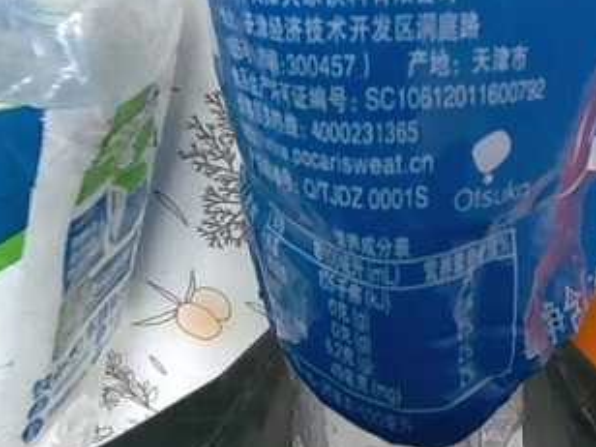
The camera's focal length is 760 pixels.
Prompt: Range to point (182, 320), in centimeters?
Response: Roughly 18.5 cm

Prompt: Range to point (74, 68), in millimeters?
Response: Roughly 105 mm

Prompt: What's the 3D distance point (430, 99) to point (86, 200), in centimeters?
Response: Roughly 6.5 cm

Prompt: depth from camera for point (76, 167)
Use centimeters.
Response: Roughly 11.3 cm

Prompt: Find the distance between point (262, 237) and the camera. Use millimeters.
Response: Roughly 96 mm

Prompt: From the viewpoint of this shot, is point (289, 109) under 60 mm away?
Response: Nope

